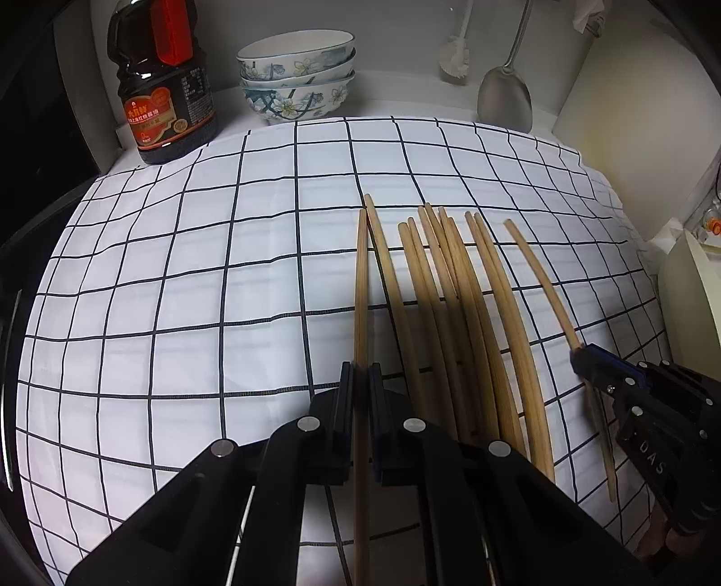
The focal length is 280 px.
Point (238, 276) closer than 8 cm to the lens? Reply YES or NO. NO
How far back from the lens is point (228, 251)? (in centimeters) 16.1 cm from the camera.
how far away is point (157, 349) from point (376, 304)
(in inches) Straight line: 5.1 in.
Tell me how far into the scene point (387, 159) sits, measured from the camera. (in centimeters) It's roughly 21.2 cm from the lens.
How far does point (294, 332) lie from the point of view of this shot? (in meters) It's roughly 0.139 m from the lens.
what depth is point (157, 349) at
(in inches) It's roughly 4.9 in from the lens.
